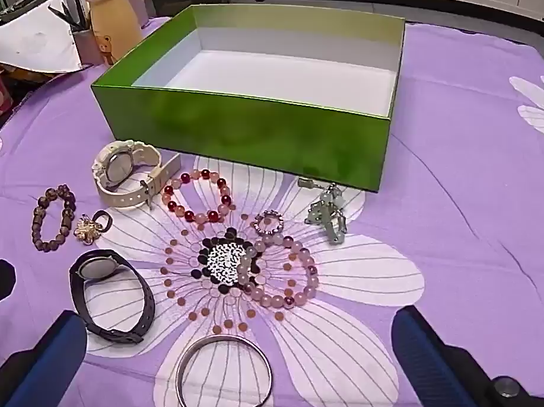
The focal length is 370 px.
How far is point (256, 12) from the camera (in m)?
0.405
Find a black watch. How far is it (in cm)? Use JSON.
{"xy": [99, 265], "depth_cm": 25.2}
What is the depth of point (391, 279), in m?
0.233
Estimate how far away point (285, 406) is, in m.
0.192
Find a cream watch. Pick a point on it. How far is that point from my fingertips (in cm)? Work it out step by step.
Where the fingertips would meet: at (244, 308), depth ≈ 12.9 cm
Cream watch: at (119, 157), depth ≈ 31.5 cm
Ahead = object depth - fingertip depth = 31.5 - 12.9 = 18.6 cm
Right of the fingertips ≈ -11.1 cm
Down from the fingertips ≈ -8.1 cm
Straight-line distance = √(ahead² + right² + down²) = √(18.6² + (-11.1)² + (-8.1)²) = 23.1 cm
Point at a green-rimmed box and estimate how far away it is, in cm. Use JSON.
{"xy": [283, 88], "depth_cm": 39.1}
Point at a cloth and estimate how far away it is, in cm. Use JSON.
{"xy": [498, 221], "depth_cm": 24.5}
